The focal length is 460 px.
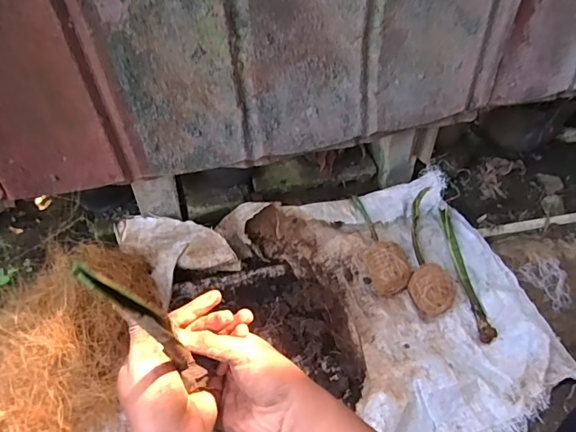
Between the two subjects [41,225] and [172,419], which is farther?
[41,225]

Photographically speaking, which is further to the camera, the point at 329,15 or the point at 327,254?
the point at 327,254

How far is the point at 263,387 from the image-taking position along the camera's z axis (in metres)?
0.381

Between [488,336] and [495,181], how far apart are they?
0.400 m

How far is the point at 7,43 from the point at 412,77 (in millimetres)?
569

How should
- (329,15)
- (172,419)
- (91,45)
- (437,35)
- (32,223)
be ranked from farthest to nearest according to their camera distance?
(32,223) > (437,35) > (329,15) > (91,45) > (172,419)

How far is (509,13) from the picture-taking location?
0.688 metres

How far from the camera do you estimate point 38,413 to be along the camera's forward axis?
0.647 meters

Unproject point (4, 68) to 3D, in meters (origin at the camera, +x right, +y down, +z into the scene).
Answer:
(-0.353, -0.184, 0.567)

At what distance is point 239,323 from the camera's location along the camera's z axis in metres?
0.409

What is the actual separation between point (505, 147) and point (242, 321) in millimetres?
926

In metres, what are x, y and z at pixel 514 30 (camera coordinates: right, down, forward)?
(0.359, -0.293, 0.720)

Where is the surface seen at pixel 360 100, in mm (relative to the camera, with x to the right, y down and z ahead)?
(117, -185, 731)

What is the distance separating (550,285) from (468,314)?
0.610 feet

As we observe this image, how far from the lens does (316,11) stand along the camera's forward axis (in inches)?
24.67

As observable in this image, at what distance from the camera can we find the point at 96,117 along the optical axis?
63.2 centimetres

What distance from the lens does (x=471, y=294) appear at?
34.42 inches

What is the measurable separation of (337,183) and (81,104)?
1.843 feet

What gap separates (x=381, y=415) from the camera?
0.695 m

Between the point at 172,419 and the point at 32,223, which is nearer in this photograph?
the point at 172,419

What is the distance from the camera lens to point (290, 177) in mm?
991

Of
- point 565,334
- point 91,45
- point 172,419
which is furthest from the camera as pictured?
point 565,334

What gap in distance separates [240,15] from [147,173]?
0.280m
